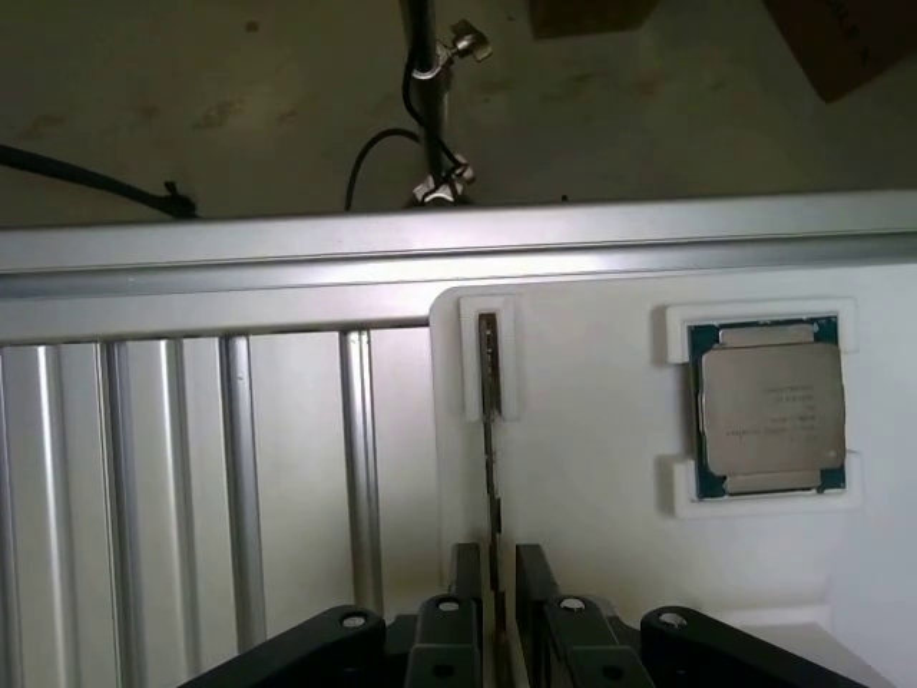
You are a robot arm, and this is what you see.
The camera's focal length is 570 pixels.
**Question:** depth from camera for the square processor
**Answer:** 0.167 m

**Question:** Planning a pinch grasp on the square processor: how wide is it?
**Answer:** 0.043 m

